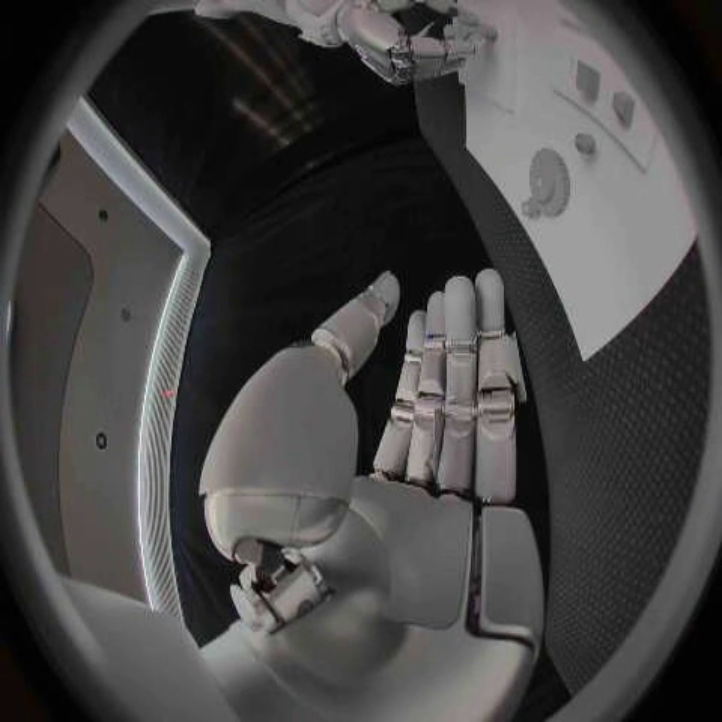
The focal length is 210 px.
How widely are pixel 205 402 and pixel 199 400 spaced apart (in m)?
0.08

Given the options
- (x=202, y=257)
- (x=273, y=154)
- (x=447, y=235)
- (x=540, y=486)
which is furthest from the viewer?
(x=202, y=257)

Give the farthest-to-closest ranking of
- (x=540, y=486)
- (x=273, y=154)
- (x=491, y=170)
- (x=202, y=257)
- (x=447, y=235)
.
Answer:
(x=202, y=257), (x=273, y=154), (x=447, y=235), (x=540, y=486), (x=491, y=170)

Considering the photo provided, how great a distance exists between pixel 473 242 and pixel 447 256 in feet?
0.27

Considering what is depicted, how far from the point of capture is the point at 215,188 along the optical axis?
80.2 centimetres

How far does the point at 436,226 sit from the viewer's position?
54.2cm

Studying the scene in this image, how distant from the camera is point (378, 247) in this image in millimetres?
607

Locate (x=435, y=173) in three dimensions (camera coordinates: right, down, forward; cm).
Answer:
(24.7, -52.8, 58.2)

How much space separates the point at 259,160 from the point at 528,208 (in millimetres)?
1089

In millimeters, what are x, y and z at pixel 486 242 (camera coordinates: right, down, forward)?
(200, -158, 283)

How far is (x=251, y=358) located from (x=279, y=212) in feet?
2.02

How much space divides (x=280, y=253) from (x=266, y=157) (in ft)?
1.35

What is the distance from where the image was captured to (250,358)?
0.74 m

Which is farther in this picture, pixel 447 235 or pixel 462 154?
pixel 447 235

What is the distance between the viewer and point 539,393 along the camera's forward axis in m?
0.23

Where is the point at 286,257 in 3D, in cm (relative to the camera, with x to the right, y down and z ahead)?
(-32.0, -34.6, 77.6)

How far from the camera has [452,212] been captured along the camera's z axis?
53.2cm

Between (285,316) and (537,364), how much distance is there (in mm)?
721

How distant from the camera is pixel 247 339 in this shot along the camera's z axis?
0.78m

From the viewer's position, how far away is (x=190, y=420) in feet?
2.92

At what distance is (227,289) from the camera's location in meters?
0.95

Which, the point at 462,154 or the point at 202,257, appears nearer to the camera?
the point at 462,154
